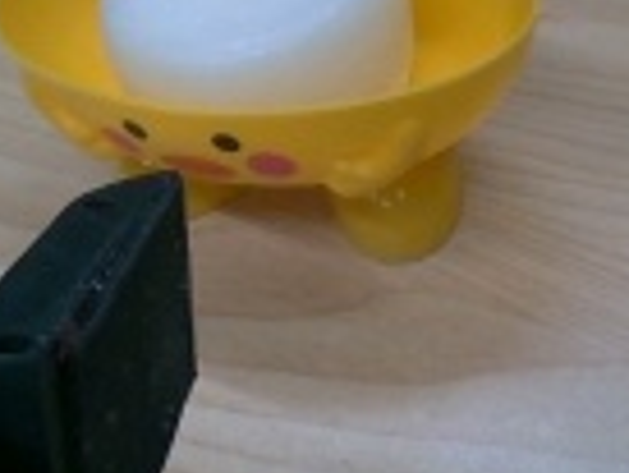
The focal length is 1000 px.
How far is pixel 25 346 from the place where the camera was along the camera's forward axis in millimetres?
74

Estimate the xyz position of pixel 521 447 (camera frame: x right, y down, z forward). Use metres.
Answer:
(0.041, 0.041, 0.194)

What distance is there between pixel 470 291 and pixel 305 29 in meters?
0.069

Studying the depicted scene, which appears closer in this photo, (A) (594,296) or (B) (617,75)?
(A) (594,296)

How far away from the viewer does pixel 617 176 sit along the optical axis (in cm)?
23.0

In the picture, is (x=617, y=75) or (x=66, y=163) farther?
(x=66, y=163)

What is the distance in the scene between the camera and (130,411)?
0.087 meters

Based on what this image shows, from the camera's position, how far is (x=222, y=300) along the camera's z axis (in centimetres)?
23.5

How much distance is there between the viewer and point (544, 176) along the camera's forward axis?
0.773ft

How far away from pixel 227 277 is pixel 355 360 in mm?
41

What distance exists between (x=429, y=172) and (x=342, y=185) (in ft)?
0.092

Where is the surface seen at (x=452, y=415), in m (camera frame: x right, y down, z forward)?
(0.028, 0.036, 0.203)

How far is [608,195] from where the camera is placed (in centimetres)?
22.8

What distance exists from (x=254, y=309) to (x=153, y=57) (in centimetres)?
6.4

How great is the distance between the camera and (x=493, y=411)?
201mm

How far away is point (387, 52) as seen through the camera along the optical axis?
203 mm
